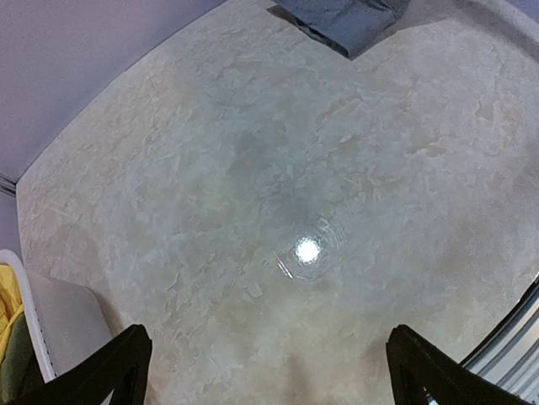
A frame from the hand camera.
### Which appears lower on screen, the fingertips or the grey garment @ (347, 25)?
In the image, the fingertips appear lower than the grey garment @ (347, 25).

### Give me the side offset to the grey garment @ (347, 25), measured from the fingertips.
It comes to 11.8 cm to the right.

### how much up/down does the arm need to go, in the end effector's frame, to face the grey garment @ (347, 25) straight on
It's 16.8 cm up.

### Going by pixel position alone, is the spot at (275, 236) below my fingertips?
No.

